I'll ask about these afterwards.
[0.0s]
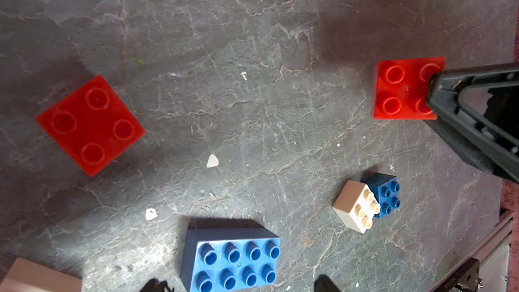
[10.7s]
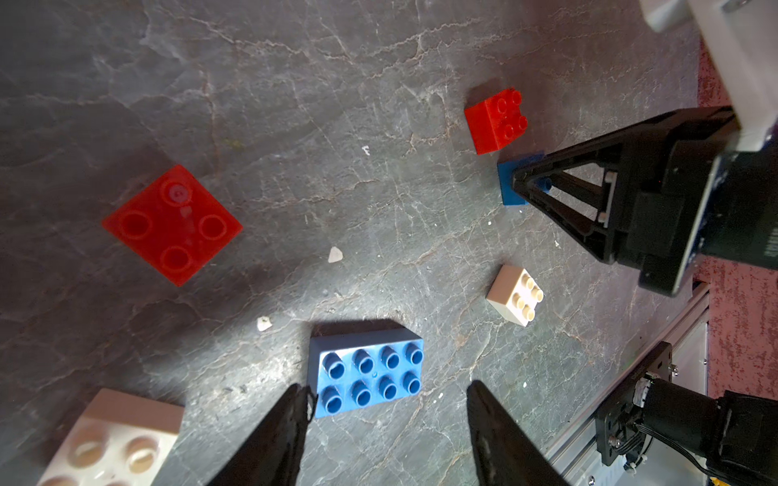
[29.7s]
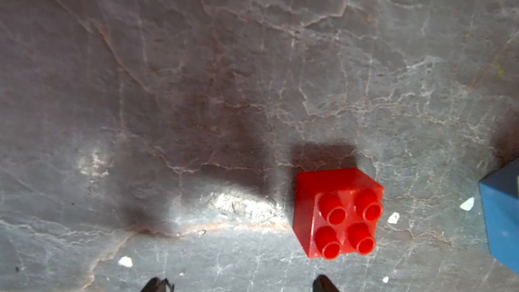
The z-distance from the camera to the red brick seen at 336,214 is 0.101m.
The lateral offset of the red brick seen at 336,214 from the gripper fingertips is 0.041m right.
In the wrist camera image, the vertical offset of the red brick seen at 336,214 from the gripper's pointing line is 0.021m up.
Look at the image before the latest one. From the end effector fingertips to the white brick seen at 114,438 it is 0.099m.
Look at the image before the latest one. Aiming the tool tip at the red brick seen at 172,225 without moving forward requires 0.079m left and 0.048m up.
